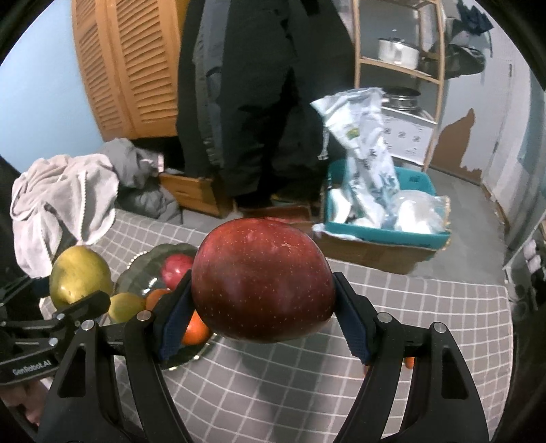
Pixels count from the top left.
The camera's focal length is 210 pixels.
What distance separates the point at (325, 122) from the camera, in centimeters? About 40.1 cm.
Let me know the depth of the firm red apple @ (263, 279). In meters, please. Roughly 0.073 m.
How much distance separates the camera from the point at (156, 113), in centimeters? Looks like 66.3 cm.
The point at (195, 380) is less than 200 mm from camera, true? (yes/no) no
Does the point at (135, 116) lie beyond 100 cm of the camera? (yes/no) no
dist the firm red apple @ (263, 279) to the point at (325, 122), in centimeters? Just about 42.1 cm.
